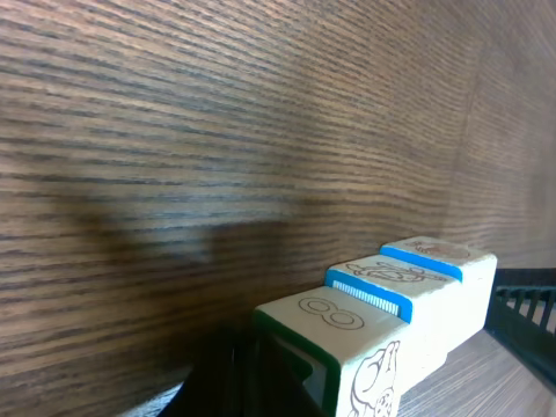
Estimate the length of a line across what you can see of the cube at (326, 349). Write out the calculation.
True size ≈ 4.3 cm
Edges: (253, 316), (408, 386)
Size in the image = sqrt((408 - 253)^2 + (386 - 316)^2) = 170 px
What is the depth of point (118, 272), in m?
0.08
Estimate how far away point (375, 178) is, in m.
0.13
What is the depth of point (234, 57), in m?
0.09
